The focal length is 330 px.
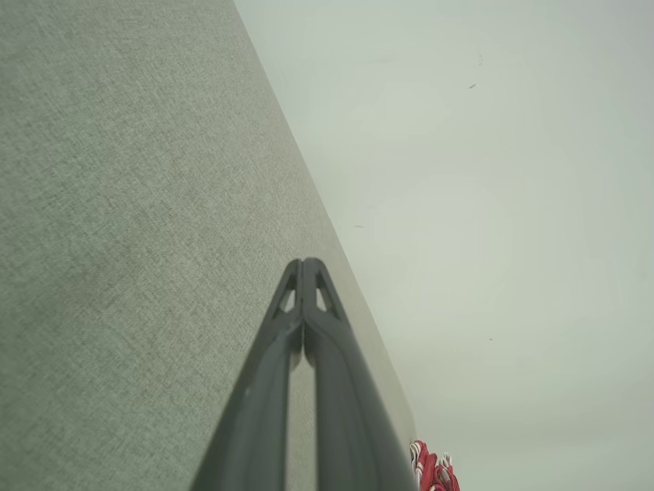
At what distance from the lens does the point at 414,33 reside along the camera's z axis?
0.502 meters

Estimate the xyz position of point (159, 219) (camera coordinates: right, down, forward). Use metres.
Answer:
(-0.096, -0.015, 0.184)

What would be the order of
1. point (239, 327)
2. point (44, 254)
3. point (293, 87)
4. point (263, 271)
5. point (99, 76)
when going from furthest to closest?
point (293, 87) → point (263, 271) → point (239, 327) → point (99, 76) → point (44, 254)

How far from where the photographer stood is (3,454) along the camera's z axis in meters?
0.096

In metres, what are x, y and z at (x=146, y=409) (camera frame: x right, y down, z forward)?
(-0.087, 0.079, 0.148)

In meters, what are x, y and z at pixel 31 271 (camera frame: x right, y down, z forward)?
(-0.116, 0.010, 0.118)

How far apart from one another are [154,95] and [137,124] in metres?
0.033

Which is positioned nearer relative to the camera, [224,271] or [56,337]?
[56,337]

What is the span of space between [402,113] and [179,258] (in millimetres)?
437

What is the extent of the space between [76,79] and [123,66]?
0.134ft

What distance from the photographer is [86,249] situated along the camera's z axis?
0.140 meters

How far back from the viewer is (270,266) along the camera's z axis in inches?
11.49

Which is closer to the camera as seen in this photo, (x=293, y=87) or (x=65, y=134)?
(x=65, y=134)

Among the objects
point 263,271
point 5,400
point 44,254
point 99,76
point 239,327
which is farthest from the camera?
point 263,271

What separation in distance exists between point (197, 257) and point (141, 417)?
9.6cm

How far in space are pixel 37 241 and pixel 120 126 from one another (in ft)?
0.273

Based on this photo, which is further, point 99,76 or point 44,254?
point 99,76

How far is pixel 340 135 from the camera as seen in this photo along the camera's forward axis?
53.0 cm

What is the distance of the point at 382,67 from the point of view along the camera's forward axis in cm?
51.8

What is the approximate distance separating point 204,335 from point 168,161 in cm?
11.1

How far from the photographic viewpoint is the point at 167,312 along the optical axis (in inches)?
6.79

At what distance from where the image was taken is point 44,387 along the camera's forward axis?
0.371 ft

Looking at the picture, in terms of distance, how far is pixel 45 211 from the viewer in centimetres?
12.8
